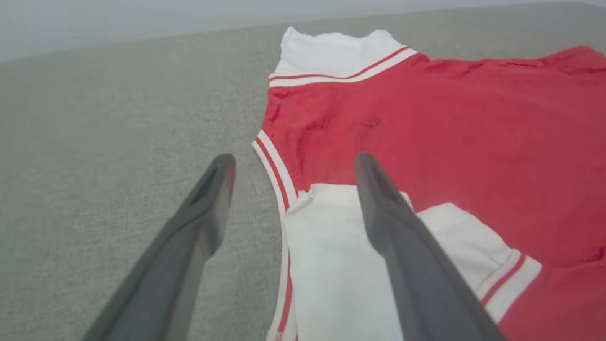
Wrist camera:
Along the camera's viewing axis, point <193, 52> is 14.1 inches out.
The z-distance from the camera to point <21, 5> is 17.8 inches.
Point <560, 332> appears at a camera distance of 6.9 inches.
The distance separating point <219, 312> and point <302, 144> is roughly 5.2 inches.
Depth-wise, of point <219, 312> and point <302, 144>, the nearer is point <219, 312>.
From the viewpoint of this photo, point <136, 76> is 12.8 inches away.
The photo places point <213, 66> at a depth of 13.1 inches.
